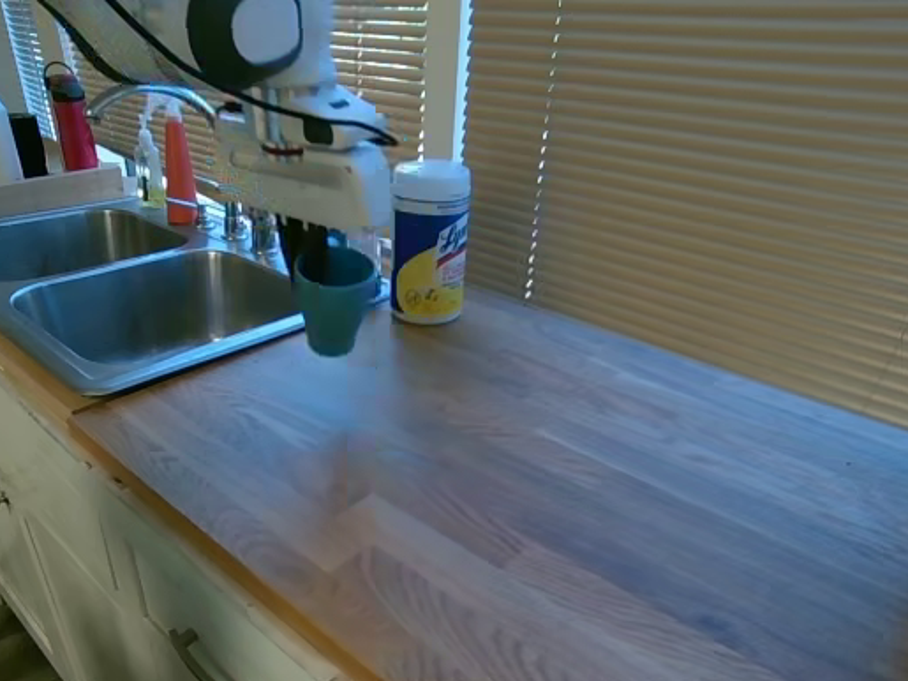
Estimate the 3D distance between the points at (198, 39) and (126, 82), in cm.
12.8
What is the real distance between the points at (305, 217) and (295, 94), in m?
0.12
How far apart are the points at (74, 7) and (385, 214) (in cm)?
28.5
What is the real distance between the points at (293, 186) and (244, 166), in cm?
6.9
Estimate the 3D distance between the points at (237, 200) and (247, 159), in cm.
4.8
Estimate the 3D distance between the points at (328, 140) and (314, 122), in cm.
1.9
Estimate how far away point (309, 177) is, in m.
0.64
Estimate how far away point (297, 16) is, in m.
0.53
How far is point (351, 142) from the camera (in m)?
0.58
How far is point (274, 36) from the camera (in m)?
0.51
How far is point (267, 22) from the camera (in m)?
0.51
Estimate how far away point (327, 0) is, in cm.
55.8
